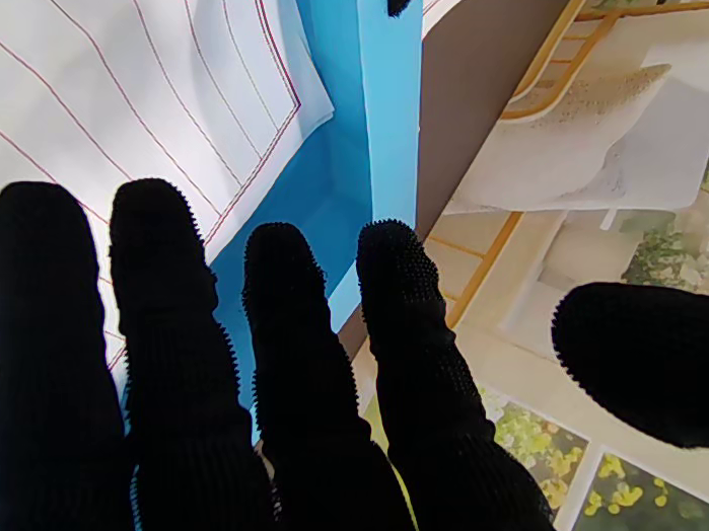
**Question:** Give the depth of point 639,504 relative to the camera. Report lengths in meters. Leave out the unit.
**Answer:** 0.433

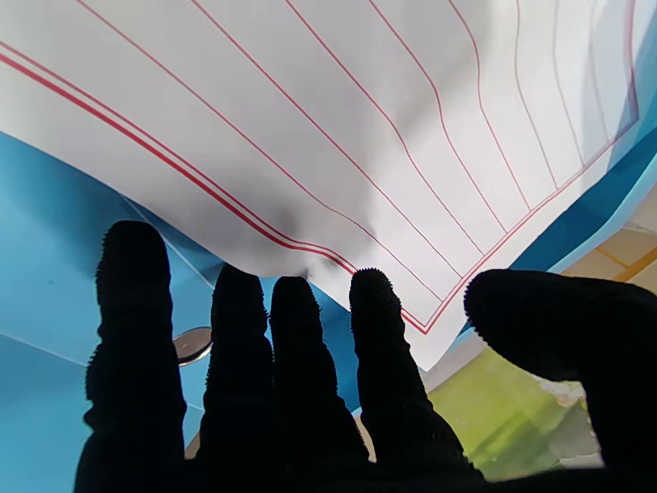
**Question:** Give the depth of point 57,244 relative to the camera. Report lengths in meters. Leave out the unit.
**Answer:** 0.099

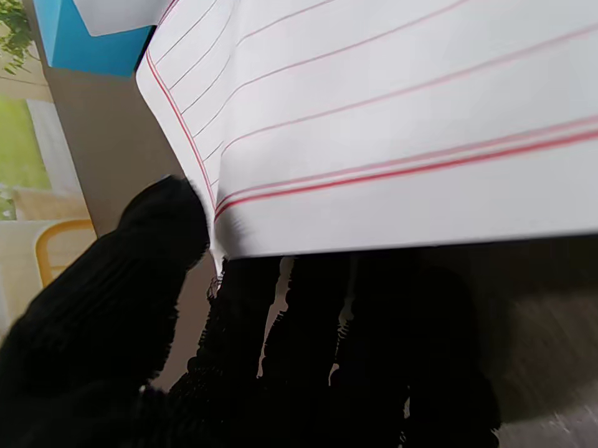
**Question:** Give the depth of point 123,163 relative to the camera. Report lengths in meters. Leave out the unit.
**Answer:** 0.294

